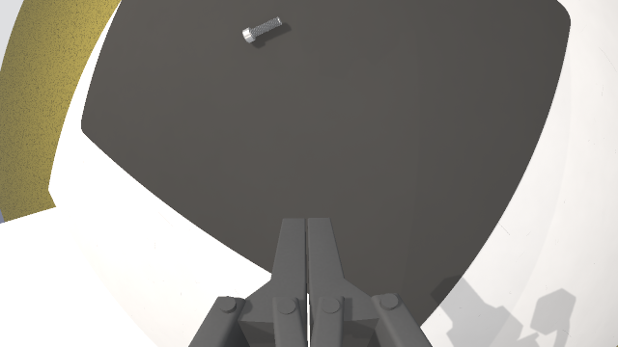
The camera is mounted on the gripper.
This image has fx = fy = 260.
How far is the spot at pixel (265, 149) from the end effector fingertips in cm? About 12.7 cm.
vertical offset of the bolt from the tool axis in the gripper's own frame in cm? 7.7 cm up in the wrist view.
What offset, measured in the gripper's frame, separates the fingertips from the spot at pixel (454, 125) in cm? Should be 11.4 cm to the right, 1.4 cm up and 9.8 cm forward.
